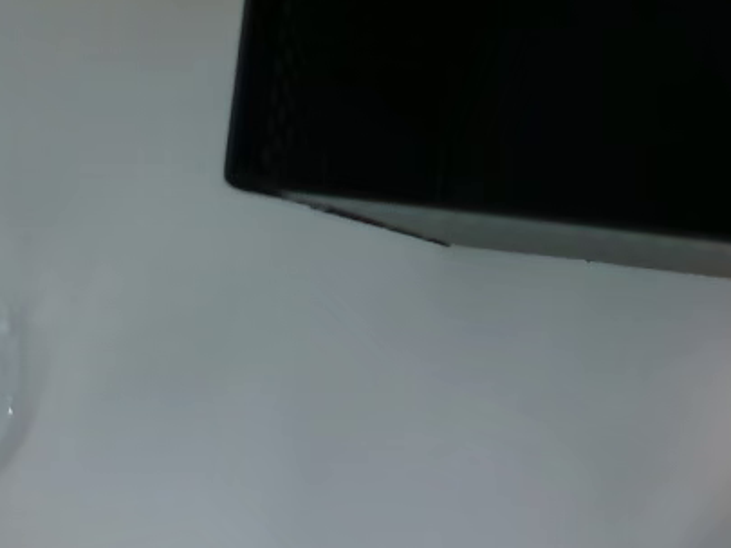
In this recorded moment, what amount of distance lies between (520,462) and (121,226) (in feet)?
0.311

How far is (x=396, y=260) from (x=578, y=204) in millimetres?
37

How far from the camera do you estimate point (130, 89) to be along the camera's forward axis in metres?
0.232

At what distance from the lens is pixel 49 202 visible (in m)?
0.235

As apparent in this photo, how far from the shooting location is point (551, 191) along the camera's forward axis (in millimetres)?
207

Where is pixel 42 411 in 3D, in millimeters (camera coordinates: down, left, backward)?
(28, 66, -233)

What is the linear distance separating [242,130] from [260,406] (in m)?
0.118

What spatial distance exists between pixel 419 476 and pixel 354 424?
0.016m

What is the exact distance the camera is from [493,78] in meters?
0.209

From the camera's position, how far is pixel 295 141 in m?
0.123

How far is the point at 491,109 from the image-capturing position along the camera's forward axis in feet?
0.687

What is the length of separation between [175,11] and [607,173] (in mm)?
96

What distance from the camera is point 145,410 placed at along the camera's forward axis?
0.746 ft

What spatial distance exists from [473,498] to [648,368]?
4.1 cm

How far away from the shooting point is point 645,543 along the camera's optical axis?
201 millimetres

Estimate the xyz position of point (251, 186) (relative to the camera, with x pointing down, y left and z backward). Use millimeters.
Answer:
(-9, 11, -110)

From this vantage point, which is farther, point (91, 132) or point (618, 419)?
point (91, 132)

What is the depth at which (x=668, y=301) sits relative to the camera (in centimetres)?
20.2

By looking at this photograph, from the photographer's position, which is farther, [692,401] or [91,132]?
[91,132]

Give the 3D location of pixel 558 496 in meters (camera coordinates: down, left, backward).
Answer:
(0.042, -0.036, -0.206)
